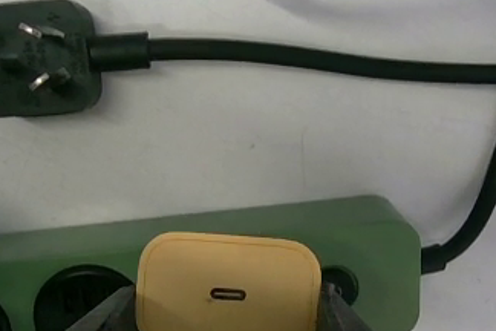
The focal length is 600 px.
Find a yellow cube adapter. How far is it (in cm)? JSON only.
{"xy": [216, 293], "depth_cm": 13.8}
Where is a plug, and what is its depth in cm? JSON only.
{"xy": [40, 58], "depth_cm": 17.5}
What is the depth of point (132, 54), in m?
0.18
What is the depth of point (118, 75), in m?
0.20
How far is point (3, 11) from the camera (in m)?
0.17
